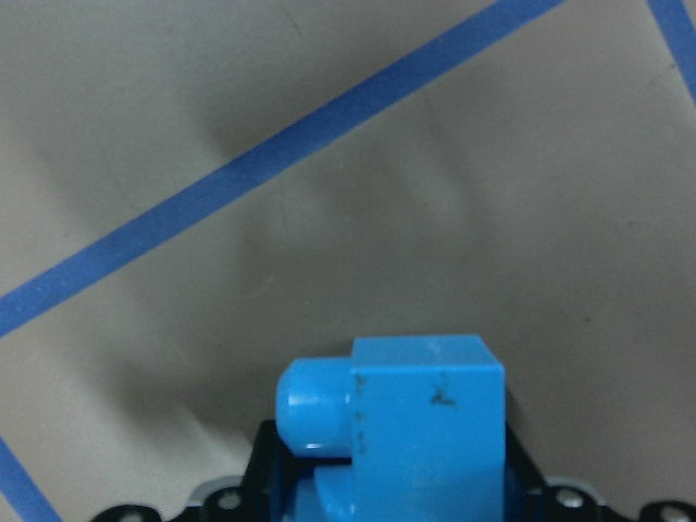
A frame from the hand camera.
The spot at pixel (264, 394) sits 16 cm from the camera.
From the lens, the spot at pixel (95, 319) is about 15 cm away.
The camera sees the spot at pixel (396, 172) at a depth of 15 cm.
